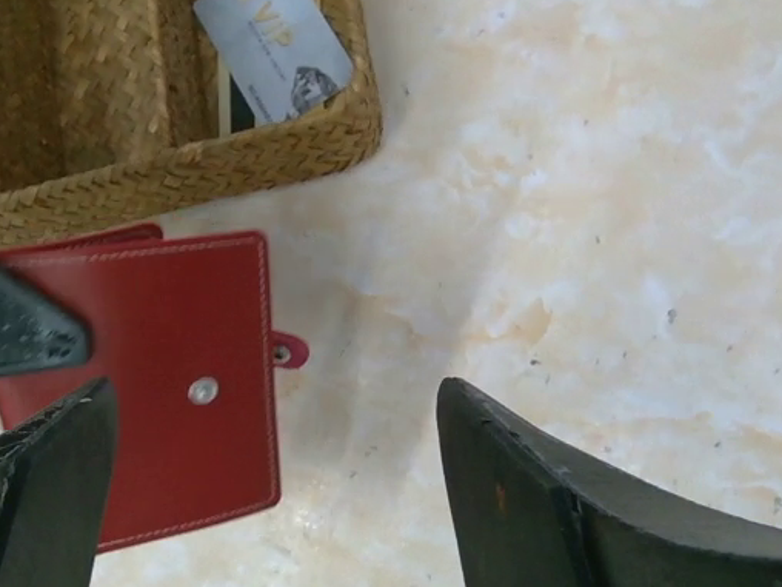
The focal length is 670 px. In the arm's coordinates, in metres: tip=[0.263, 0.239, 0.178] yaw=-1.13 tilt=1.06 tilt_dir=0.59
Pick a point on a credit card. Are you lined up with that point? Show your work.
Credit card: at (265, 25)
Where the gripper would land if it went straight down: (375, 404)
Offset right in the image ≈ -0.050 m
Offset up in the image ≈ 0.192 m
Image right, in the arm's axes = (cos(yaw), sin(yaw)) = (cos(-1.13), sin(-1.13)) = (0.427, -0.904)
Image up, in the arm's axes = (-sin(yaw), cos(yaw)) = (0.904, 0.427)
Move = offset right · image right + offset up · image up = -0.050 · (0.427, -0.904) + 0.192 · (0.904, 0.427) = (0.152, 0.127) m
Target = tip + move = (0.263, 0.239) + (0.152, 0.127) = (0.415, 0.366) m
Distance to move = √(0.152² + 0.127²) = 0.198 m
Lined up (within 0.02 m)? 0.198 ≥ 0.02, so no
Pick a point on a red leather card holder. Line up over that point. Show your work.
Red leather card holder: at (171, 295)
Where the gripper would land if it went straight down: (375, 404)
Offset right in the image ≈ -0.047 m
Offset up in the image ≈ 0.032 m
Image right, in the arm's axes = (cos(yaw), sin(yaw)) = (cos(-1.13), sin(-1.13)) = (0.427, -0.904)
Image up, in the arm's axes = (-sin(yaw), cos(yaw)) = (0.904, 0.427)
Move = offset right · image right + offset up · image up = -0.047 · (0.427, -0.904) + 0.032 · (0.904, 0.427) = (0.009, 0.056) m
Target = tip + move = (0.263, 0.239) + (0.009, 0.056) = (0.272, 0.295) m
Distance to move = √(0.009² + 0.056²) = 0.057 m
Lined up already (within 0.02 m)? 0.057 ≥ 0.02, so no
